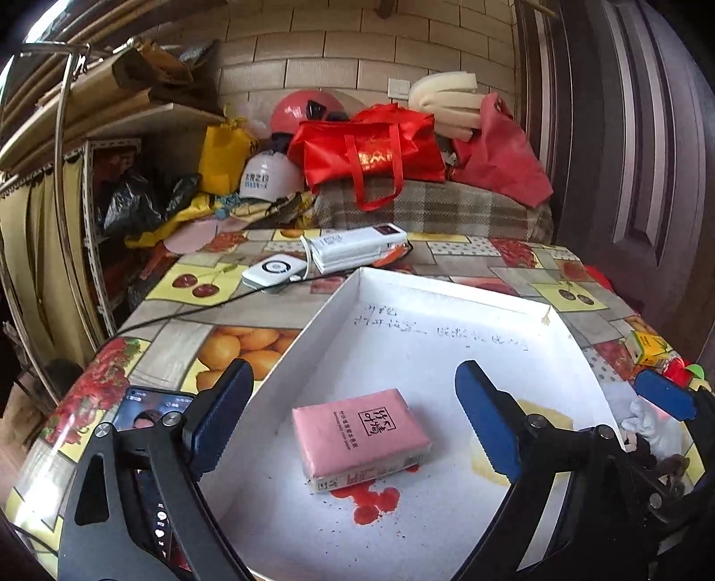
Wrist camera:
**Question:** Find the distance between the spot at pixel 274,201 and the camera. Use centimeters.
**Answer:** 75.3

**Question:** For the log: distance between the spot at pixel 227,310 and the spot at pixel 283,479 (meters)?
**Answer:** 0.214

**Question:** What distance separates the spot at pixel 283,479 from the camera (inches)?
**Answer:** 5.2

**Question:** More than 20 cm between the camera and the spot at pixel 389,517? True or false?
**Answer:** false

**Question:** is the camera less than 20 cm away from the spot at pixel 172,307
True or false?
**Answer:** false

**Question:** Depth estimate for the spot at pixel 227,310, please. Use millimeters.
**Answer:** 295

